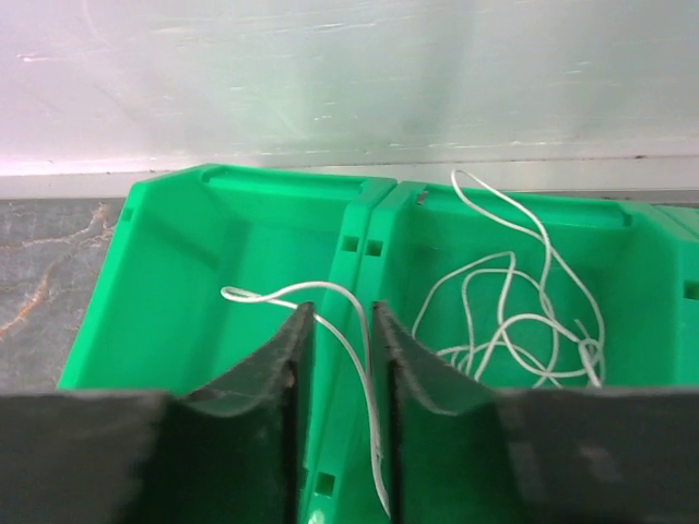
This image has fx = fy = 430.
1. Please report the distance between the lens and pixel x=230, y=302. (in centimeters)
26.4 centimeters.
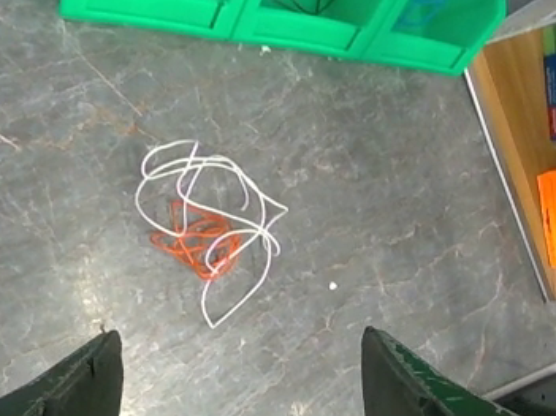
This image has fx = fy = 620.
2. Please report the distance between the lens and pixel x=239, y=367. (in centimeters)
48.2 centimeters.
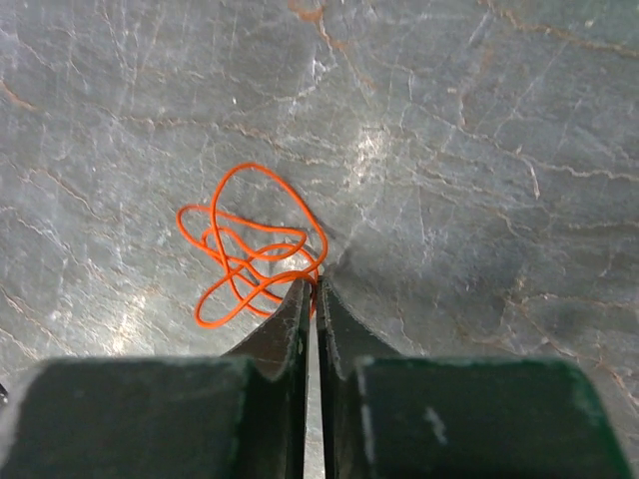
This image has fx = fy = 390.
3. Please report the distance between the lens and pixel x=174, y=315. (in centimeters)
19.4 centimeters.
